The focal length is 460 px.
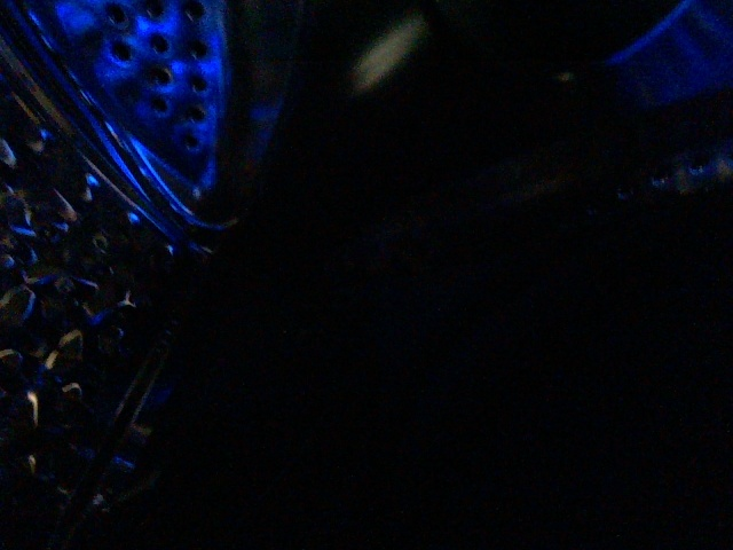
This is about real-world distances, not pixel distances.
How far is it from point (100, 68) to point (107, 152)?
46mm

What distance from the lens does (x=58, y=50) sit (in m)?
0.231

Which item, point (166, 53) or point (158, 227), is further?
point (158, 227)

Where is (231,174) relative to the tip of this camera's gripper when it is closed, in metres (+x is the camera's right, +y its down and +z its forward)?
(-0.091, -0.083, 0.174)

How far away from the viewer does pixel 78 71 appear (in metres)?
0.239

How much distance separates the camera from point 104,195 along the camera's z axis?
26.5cm

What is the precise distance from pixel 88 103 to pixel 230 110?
3.06 inches

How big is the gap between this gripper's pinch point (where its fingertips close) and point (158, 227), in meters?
0.240

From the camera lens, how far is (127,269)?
0.859ft

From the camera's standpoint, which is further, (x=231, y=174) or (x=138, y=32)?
(x=231, y=174)

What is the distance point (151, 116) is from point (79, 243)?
8.1cm

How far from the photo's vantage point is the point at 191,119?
10.11 inches

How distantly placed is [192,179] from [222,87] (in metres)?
0.062

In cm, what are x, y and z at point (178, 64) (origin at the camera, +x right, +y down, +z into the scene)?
(-9.9, -11.4, 23.9)

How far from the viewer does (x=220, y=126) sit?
258mm

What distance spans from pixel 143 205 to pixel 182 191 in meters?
0.026

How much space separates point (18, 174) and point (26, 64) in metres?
0.056

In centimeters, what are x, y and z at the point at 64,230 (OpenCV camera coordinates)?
(-16.0, -2.7, 24.0)

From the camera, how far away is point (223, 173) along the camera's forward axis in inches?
10.88

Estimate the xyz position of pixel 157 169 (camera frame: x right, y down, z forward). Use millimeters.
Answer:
(-125, -68, 273)

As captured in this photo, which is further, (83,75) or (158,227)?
(158,227)

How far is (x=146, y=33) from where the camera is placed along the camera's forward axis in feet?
0.756

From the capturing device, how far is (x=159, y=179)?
276 mm
